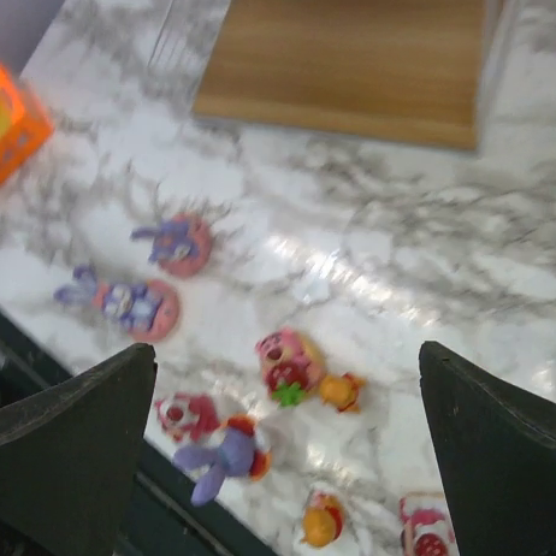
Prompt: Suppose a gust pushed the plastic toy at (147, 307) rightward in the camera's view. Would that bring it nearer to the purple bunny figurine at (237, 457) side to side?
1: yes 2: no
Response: 1

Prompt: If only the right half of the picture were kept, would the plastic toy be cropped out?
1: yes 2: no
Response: 1

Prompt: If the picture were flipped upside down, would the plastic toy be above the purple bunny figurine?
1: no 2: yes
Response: 1

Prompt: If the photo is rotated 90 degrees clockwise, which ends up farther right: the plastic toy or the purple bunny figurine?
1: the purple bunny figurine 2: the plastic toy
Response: 2

